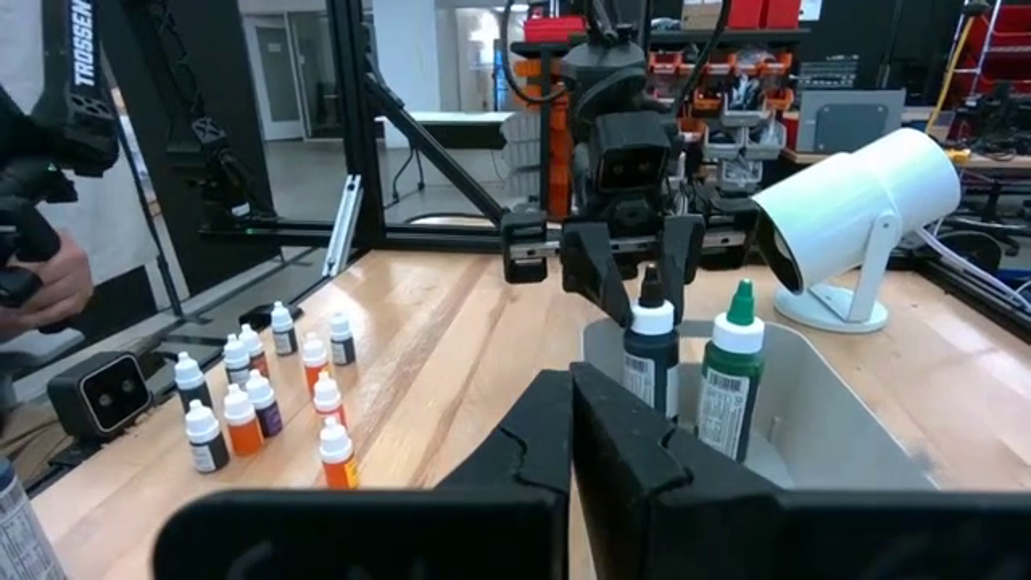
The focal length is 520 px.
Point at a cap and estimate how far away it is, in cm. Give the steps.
Location: (334, 440)
Endpoints: (335, 418), (335, 461)
Size in the image = 461 - 418 = 43 px
Actual size ≈ 2.5 cm
Distance = focal length × actual size / size in the image = 520 × 2.5 / 43 = 30.2 cm
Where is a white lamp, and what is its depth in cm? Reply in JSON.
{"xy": [843, 210], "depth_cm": 45.9}
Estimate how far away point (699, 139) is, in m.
2.082
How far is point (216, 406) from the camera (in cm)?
40.1
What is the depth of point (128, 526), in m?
0.295
